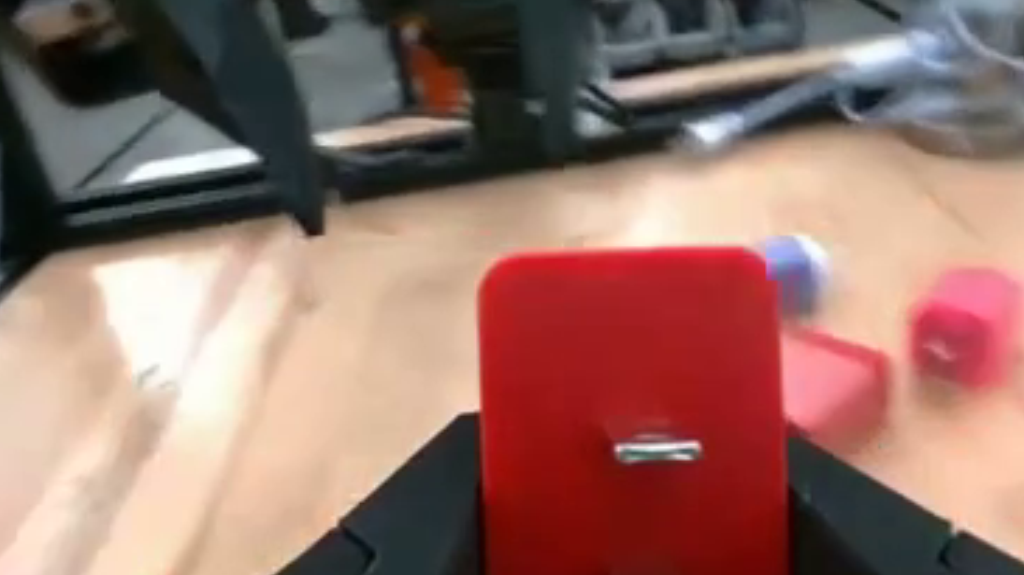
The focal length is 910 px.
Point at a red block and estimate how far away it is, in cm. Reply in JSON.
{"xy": [972, 309], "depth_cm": 35.5}
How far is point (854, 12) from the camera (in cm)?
238.6
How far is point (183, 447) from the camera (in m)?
0.426
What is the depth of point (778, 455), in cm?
8.0
